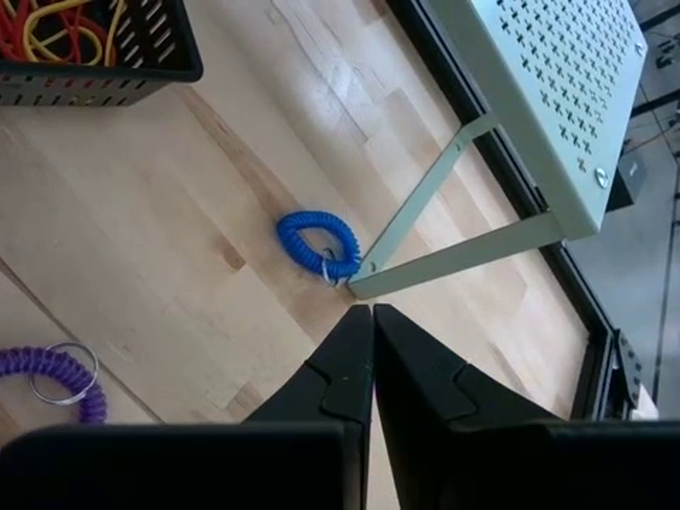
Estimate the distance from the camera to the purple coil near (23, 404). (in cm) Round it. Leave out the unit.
17
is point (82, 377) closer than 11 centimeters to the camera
no
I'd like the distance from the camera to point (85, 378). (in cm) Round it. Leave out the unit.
18
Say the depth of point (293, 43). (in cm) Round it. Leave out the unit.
31
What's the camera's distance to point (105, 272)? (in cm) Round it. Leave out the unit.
20
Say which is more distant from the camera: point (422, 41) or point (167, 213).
point (422, 41)
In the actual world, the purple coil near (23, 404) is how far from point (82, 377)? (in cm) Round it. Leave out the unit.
2
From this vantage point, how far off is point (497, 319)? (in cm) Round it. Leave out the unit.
40
